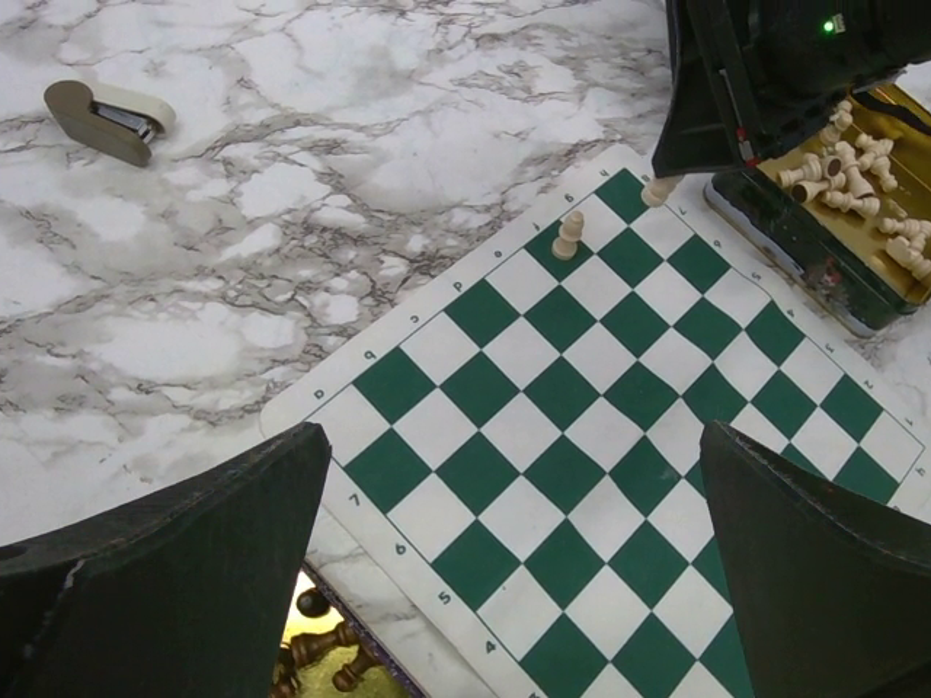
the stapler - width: 4 cm.
